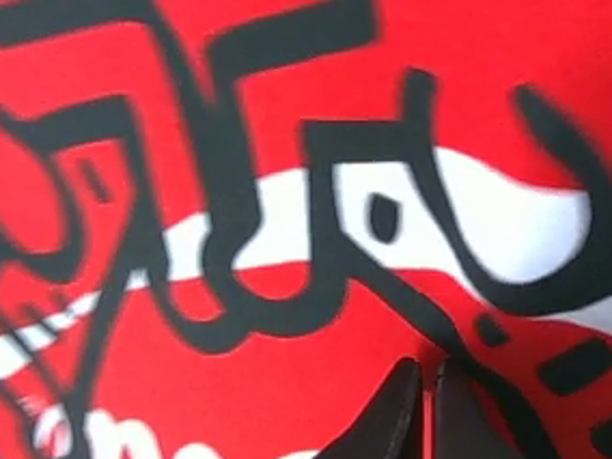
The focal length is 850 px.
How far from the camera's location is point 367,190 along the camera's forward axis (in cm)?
13.8

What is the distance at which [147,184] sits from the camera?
0.550 ft

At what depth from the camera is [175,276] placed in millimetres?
175

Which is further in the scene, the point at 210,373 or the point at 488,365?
the point at 210,373

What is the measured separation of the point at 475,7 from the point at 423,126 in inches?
0.77

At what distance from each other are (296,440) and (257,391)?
0.013m

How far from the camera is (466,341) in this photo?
13.8 centimetres

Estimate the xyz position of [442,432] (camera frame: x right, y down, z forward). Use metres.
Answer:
(0.017, 0.025, 0.104)

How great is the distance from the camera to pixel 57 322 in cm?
20.5

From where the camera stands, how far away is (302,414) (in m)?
0.170

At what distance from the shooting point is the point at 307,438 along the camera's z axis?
17.2 centimetres

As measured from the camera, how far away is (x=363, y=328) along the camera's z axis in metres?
0.151

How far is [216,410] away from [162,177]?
53 millimetres

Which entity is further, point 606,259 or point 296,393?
point 296,393

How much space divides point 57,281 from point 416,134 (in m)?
0.103

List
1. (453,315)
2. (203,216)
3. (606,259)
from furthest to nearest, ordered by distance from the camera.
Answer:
(203,216) > (453,315) > (606,259)

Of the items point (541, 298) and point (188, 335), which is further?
point (188, 335)

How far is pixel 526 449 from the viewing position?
13.8cm

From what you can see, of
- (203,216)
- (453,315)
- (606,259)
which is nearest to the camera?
(606,259)

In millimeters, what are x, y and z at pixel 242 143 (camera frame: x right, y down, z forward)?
(-10, -15, 149)

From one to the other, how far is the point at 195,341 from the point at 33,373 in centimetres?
6.0

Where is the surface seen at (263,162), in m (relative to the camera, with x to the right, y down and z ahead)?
(-0.007, -0.011, 0.148)
